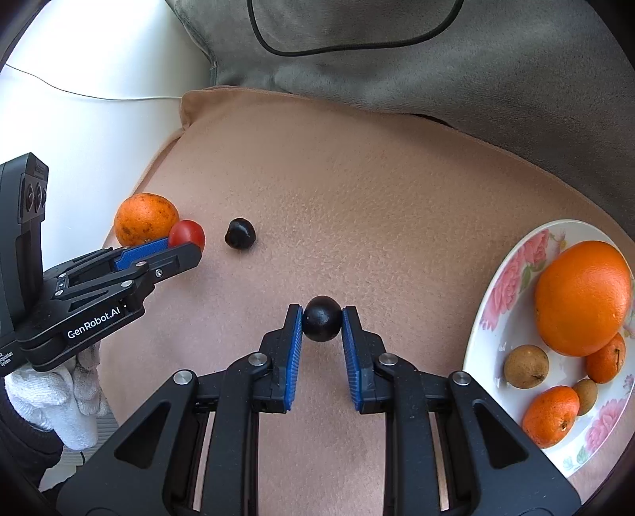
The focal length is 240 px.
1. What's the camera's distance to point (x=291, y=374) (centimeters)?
7.7 centimeters.
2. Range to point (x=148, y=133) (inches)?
10.4 inches.
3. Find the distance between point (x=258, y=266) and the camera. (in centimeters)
18.4 centimeters.
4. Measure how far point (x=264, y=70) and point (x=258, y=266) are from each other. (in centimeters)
24.4 centimeters.
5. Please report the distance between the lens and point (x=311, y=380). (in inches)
5.6 inches.
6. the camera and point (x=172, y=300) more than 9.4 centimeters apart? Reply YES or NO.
YES.
